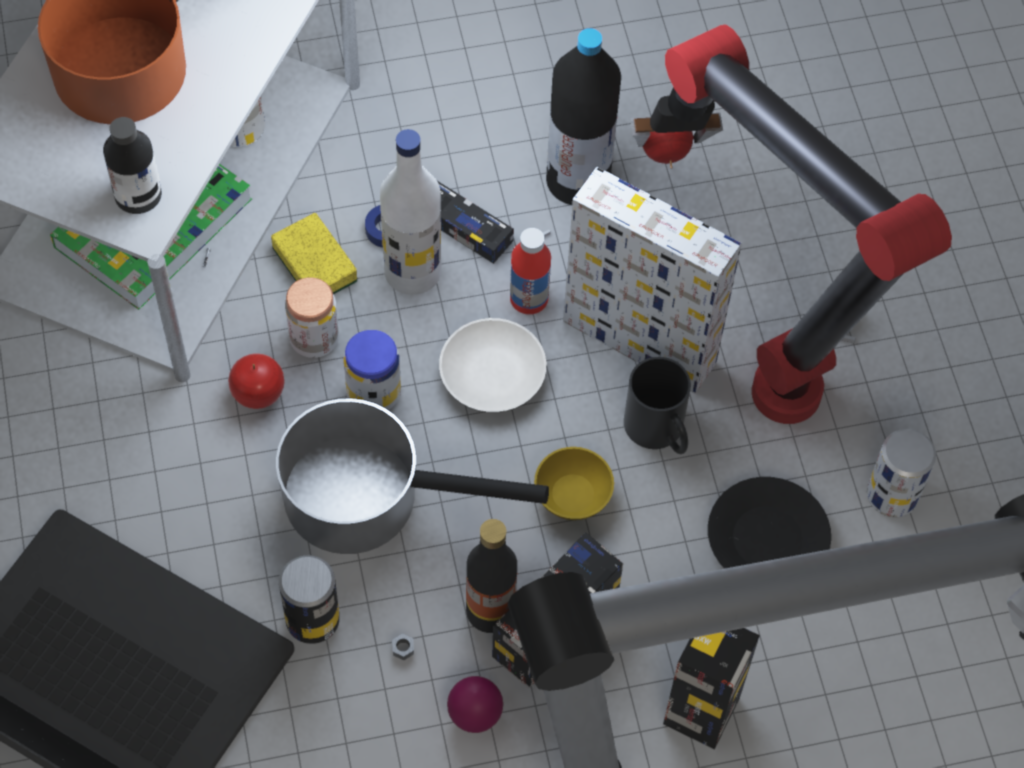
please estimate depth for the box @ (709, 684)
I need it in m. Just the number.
2.43
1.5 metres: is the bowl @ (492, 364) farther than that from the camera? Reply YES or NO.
YES.
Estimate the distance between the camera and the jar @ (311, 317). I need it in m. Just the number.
2.74
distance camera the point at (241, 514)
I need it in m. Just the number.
2.72
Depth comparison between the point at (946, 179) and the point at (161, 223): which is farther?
point at (946, 179)
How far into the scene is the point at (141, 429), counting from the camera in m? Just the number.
2.77
